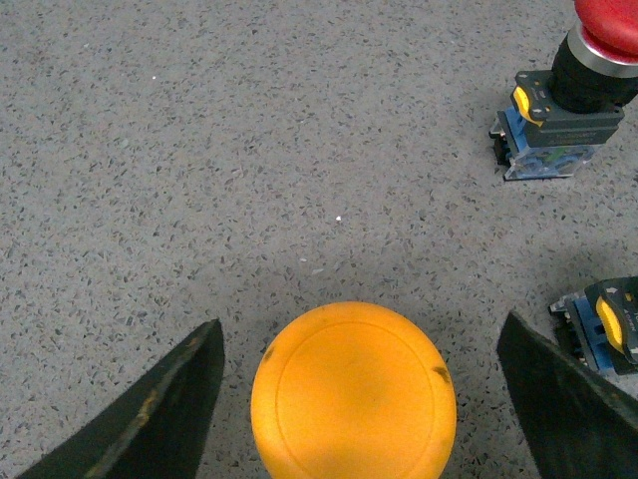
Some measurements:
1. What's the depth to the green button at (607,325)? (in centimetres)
about 11.8 centimetres
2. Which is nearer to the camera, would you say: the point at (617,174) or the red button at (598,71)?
the red button at (598,71)
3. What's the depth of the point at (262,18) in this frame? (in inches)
about 9.2 inches
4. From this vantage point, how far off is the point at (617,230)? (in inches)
about 6.7 inches
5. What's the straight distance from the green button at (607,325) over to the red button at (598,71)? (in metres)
about 0.083 metres
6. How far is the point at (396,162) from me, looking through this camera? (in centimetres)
about 18.6 centimetres
